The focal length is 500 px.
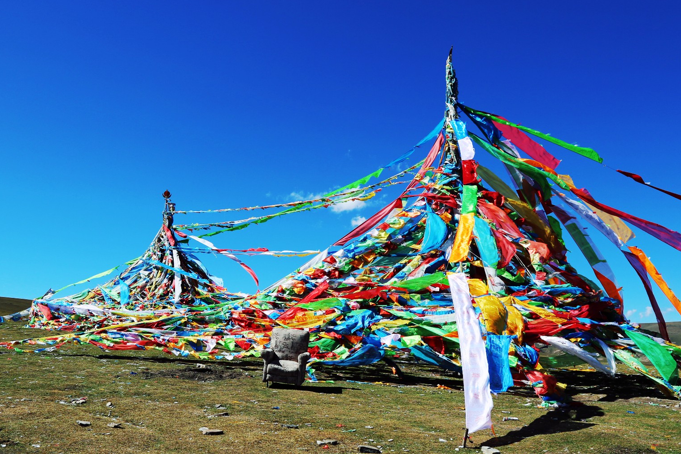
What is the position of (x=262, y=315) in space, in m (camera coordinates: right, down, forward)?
(-1.54, 1.74, 9.98)

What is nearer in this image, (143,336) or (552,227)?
(552,227)

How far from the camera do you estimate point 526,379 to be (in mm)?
6724

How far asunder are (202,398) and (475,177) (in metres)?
5.44

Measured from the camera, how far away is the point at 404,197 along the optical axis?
31.1 ft

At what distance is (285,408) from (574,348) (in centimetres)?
382

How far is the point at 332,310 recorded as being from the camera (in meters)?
8.64

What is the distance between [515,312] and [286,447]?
3.69 metres

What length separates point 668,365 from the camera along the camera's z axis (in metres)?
6.43

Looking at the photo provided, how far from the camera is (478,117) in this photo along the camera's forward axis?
926 centimetres

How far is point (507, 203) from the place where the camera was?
332 inches

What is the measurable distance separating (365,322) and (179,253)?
1003cm

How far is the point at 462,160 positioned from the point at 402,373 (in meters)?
3.79

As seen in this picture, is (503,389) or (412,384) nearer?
(503,389)

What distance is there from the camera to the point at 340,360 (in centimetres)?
786

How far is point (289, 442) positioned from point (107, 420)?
5.90 ft

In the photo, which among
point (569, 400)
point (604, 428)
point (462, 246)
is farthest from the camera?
point (462, 246)

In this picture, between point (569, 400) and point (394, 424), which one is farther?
point (569, 400)

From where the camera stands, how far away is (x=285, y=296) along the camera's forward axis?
10256 mm

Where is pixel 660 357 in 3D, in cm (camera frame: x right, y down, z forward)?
(420, 171, 654)

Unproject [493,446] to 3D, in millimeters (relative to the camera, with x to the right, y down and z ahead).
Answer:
(1330, 1905, 4382)

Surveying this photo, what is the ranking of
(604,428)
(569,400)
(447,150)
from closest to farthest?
(604,428), (569,400), (447,150)

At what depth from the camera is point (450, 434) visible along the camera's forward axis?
4745 mm
